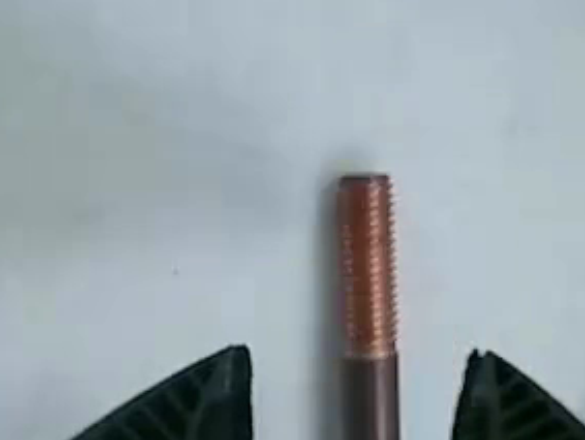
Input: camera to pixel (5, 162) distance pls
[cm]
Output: 15.2 cm
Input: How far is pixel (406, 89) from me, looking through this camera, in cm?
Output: 17.0 cm
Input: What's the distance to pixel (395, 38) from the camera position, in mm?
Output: 167 mm
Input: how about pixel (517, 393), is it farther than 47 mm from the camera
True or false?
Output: true
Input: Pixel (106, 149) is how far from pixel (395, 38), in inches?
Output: 2.2 in
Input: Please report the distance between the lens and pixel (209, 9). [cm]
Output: 15.6 cm
